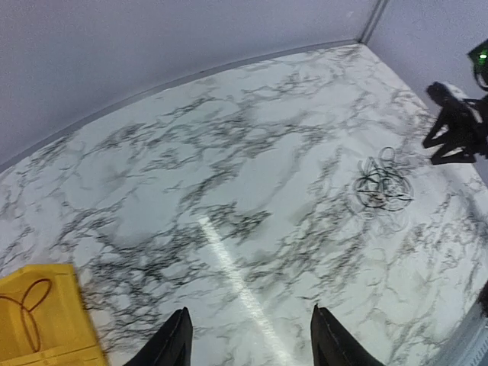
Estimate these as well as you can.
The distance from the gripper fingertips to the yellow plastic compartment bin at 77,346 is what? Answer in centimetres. 29.4 cm
